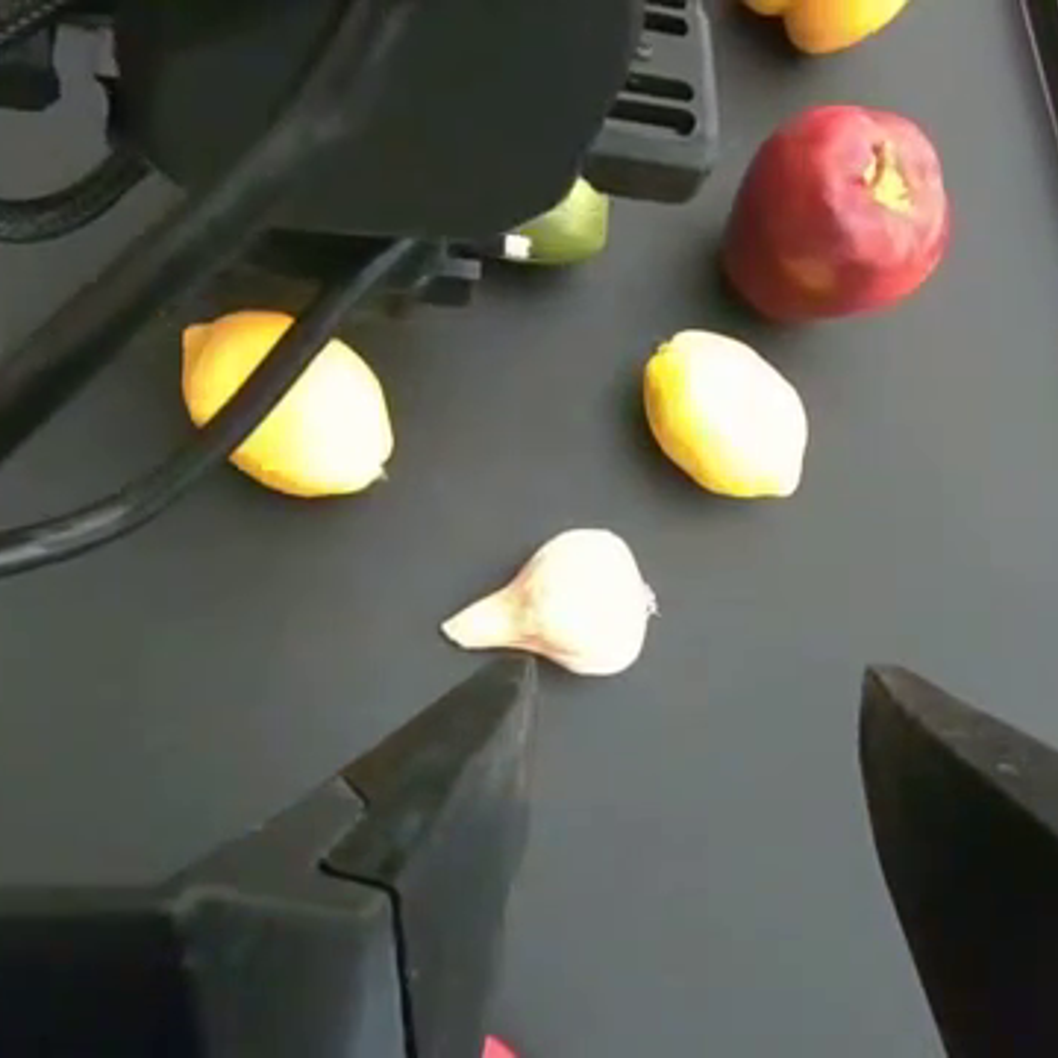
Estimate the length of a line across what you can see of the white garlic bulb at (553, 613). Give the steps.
Actual size ≈ 4.2 cm
Opposite edges: (521, 572), (601, 673)
Size in the image = sqrt((601 - 521)^2 + (673 - 572)^2) = 129 px
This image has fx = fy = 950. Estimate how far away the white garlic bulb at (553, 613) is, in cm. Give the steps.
Depth = focal length * actual size / size in the image = 950 * 4.2 / 129 = 30.9 cm
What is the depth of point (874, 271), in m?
0.335
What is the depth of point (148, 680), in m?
0.289
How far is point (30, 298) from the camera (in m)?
0.302
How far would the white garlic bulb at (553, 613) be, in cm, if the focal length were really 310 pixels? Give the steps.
Depth = focal length * actual size / size in the image = 310 * 4.2 / 129 = 10.1 cm
